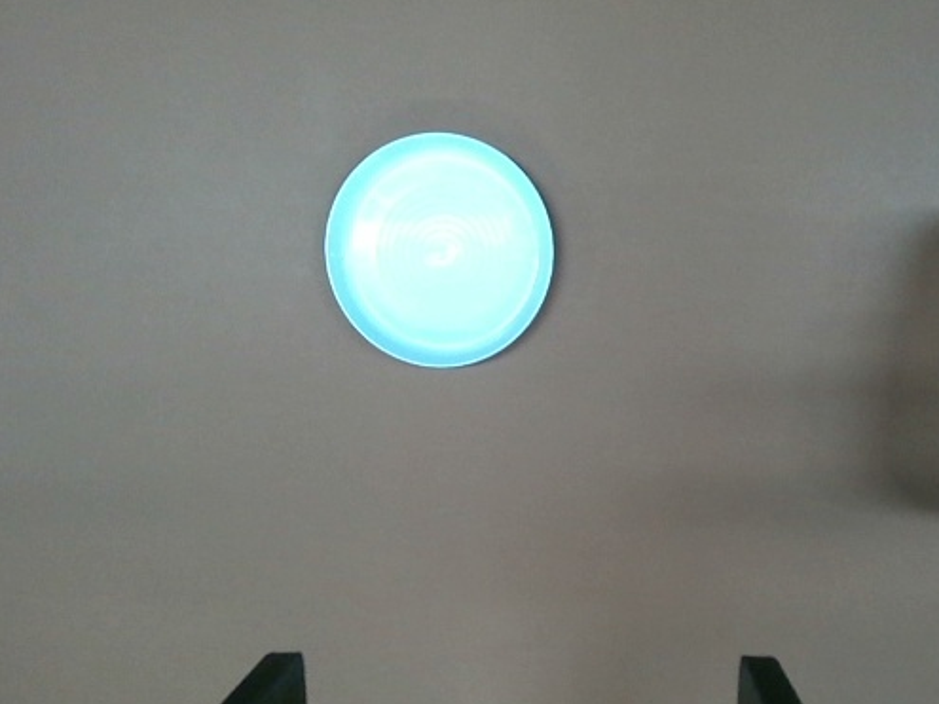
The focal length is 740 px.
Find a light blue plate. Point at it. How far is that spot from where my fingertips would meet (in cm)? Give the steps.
Where the fingertips would meet: at (521, 698), depth ≈ 16.4 cm
Light blue plate: at (437, 230), depth ≈ 59.8 cm
Forward = object depth - fingertip depth = 59.8 - 16.4 = 43.4 cm
Right of the fingertips ≈ -9.6 cm
Down from the fingertips ≈ -21.6 cm
Total distance = sqrt(forward^2 + right^2 + down^2) = sqrt(43.4^2 + (-9.6)^2 + (-21.6)^2) = 49.4 cm
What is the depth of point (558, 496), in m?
0.640
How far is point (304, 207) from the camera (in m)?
0.604
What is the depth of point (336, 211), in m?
0.587
